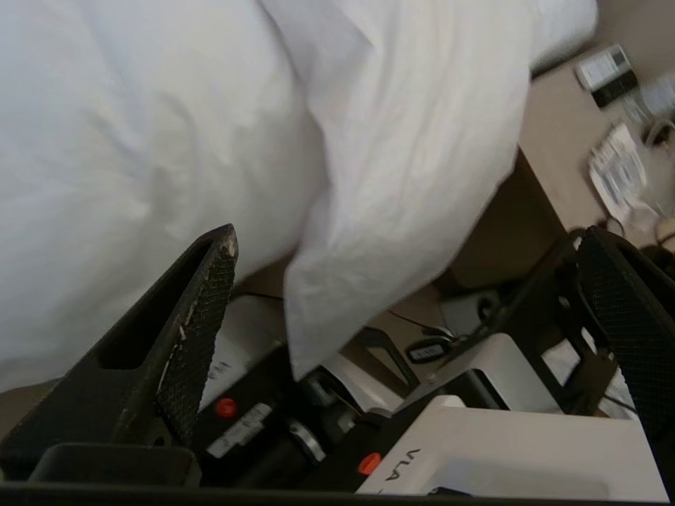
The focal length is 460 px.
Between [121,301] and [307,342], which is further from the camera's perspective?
[307,342]

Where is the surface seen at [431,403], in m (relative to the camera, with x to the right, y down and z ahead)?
(0.081, 0.129, 0.384)

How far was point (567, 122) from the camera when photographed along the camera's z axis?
79.5 cm

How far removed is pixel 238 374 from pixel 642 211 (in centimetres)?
76.7

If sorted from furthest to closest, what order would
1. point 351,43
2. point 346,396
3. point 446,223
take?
1. point 346,396
2. point 446,223
3. point 351,43

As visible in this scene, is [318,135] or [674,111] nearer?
[318,135]

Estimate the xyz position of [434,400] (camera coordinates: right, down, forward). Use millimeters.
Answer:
(84, 126, 384)

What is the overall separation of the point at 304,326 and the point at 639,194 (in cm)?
70.6

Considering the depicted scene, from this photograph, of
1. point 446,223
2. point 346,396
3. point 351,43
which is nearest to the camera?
point 351,43

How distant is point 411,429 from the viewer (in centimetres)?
36.4

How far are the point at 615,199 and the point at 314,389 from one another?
24.42 inches

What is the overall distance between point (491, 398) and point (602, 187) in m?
0.57

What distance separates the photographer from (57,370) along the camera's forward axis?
40.1 cm

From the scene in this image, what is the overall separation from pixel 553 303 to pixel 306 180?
11.93 inches

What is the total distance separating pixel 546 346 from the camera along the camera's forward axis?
47.7 cm

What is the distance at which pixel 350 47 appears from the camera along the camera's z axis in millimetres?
328

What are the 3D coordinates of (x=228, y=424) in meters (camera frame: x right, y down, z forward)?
(-0.149, 0.238, 0.637)

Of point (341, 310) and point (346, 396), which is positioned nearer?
point (341, 310)

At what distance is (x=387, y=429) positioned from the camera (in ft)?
1.31

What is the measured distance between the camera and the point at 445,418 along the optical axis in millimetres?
347

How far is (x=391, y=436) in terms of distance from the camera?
38.1 centimetres

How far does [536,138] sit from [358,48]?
525 mm

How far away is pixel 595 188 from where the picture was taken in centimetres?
77.9
